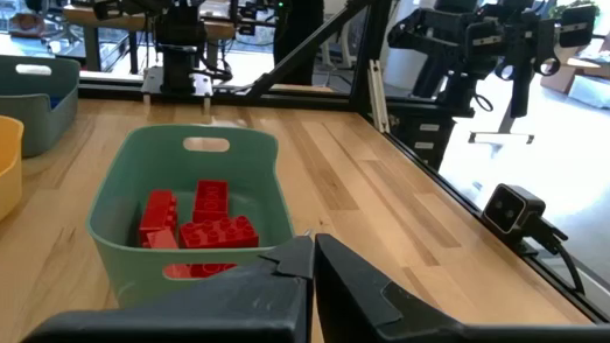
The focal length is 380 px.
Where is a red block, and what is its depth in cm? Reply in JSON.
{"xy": [225, 233], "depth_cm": 33.3}
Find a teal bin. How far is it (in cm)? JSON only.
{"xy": [155, 165], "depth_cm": 39.1}
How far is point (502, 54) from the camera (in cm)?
73.7
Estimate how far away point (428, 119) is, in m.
0.826
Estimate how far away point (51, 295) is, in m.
0.275
